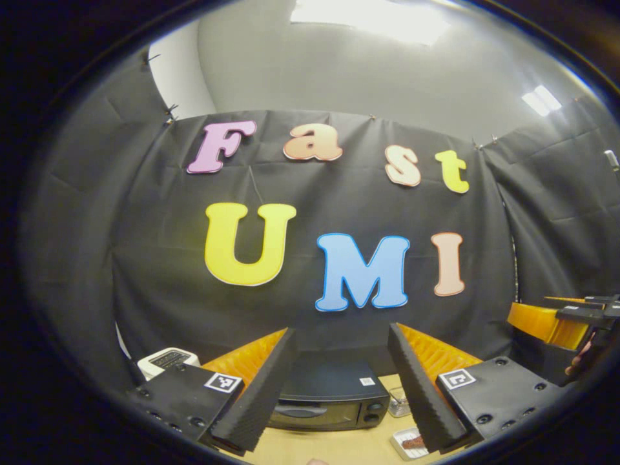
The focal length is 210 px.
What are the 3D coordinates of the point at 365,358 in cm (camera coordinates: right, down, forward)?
(18.9, 53.3, 61.7)

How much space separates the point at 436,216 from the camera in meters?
0.773

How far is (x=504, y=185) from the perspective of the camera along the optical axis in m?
0.732

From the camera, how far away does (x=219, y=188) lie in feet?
2.487

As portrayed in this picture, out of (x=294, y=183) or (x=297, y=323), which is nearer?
(x=297, y=323)

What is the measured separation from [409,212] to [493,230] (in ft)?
1.653

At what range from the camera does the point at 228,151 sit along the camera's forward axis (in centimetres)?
81.0

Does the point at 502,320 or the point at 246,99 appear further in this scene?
the point at 246,99

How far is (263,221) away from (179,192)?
1.398ft

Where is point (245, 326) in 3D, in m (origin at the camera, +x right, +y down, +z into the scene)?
(-0.241, 0.371, 0.638)

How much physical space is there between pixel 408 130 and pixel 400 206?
1.768 ft

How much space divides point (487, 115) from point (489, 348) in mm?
2438

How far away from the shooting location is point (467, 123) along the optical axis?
4.725 feet

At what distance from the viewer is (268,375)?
8.1cm

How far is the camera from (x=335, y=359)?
0.616 metres

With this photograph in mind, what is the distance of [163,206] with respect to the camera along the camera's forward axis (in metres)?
0.724

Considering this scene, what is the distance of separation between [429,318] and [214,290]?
0.833 meters

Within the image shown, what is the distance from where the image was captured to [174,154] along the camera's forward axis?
79.2 cm

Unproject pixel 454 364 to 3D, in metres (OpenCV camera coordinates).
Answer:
(0.071, 0.078, 0.065)

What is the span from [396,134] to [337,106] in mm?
1269

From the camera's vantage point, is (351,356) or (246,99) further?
(246,99)
